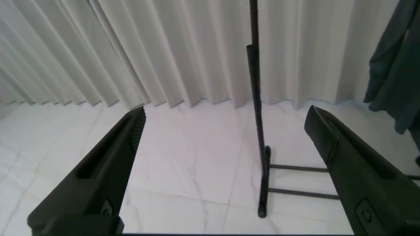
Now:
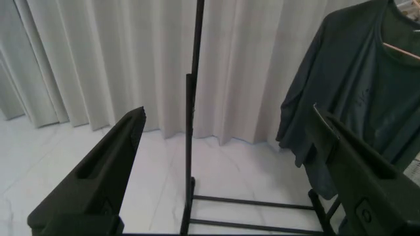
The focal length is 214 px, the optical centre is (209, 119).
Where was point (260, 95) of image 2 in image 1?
[341, 47]
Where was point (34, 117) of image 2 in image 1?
[125, 102]
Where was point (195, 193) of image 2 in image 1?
[271, 162]
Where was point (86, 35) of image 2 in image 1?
[149, 20]
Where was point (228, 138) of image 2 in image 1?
[304, 101]
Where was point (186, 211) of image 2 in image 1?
[263, 180]
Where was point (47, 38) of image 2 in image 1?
[120, 32]
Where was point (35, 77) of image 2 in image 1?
[119, 68]
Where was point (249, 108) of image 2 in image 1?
[327, 64]
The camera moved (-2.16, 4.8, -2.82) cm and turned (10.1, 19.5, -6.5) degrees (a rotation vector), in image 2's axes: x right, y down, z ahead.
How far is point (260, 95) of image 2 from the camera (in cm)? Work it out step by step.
In image 1: (341, 47)
Lens distortion: small
With the camera's turn undone = (341, 47) rotated by (-10.1, -19.5, 6.5) degrees = (256, 103)
Shift in y = 103 − 95 = 8 px, too small to triangulate
Depth ≈ 142.7 cm
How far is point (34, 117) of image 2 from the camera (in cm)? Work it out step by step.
In image 1: (125, 102)
Lens distortion: small
With the camera's turn undone = (125, 102) rotated by (-10.1, -19.5, 6.5) degrees = (25, 124)
Shift in x = 25 − 34 = -9 px, too small to triangulate
Depth ≈ 153.0 cm
